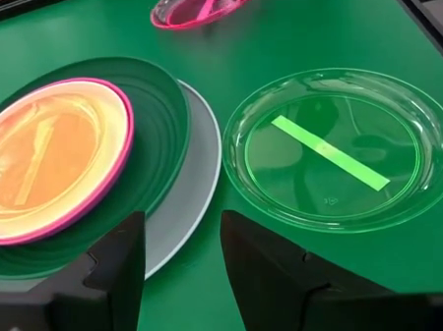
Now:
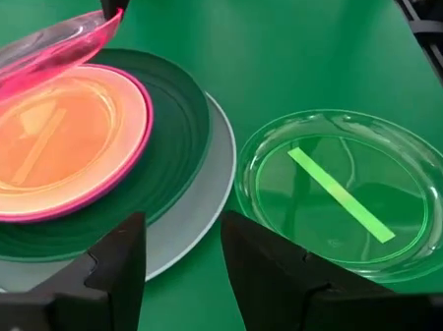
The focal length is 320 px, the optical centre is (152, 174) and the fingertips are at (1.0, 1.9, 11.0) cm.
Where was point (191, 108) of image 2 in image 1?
[169, 100]
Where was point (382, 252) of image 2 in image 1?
[378, 201]
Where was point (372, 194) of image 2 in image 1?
[361, 145]
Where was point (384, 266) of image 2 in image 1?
[381, 212]
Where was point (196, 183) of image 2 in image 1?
[186, 171]
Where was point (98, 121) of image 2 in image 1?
[84, 131]
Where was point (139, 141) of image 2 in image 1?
[124, 142]
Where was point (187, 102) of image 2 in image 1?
[165, 95]
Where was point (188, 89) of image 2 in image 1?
[163, 83]
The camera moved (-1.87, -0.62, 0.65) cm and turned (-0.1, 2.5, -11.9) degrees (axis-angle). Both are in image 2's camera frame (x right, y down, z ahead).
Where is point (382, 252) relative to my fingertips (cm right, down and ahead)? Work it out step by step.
Same point in image 1: (378, 201)
Lens distortion: small
Without the rotation = (378, 201) rotated by (0.1, -2.5, 11.9) degrees = (348, 243)
Disparity in x = 348 − 382 = -34 px
Pixels from centre = 348 − 152 = 196 px
Depth = (focal length × move right − pixels from centre × move ahead) ÷ disparity = (320 × (-1.87) − 196 × 0.65) ÷ (-34) = (-598.4 − 127.4) ÷ (-34) = -725.8 ÷ (-34) = 21.3 cm
Right of the camera ≈ 15.5 cm
Down from the camera ≈ 5.3 cm
Offset = (right, down, depth) − fingertips = (15.5, 5.3, 21.3) − (1.0, 1.9, 11.0) = (14.5, 3.4, 10.3) cm
Between the fingers? no
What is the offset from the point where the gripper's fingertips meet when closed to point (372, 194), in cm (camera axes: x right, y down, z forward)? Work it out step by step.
Same point in image 1: (361, 145)
Lens distortion: small
Without the rotation = (361, 145) rotated by (0.1, -2.5, 11.9) degrees = (343, 186)
Disparity in x = 343 − 372 = -29 px
Pixels from centre = 343 − 152 = 191 px
Depth = (focal length × move right − pixels from centre × move ahead) ÷ disparity = (320 × (-1.87) − 191 × 0.65) ÷ (-29) = (-598.4 − 124.15) ÷ (-29) = -722.55 ÷ (-29) = 24.9 cm
Right of the camera ≈ 17.4 cm
Down from the camera ≈ 1.7 cm
Offset = (right, down, depth) − fingertips = (17.4, 1.7, 24.9) − (1.0, 1.9, 11.0) = (16.4, -0.2, 13.9) cm
Between the fingers? no
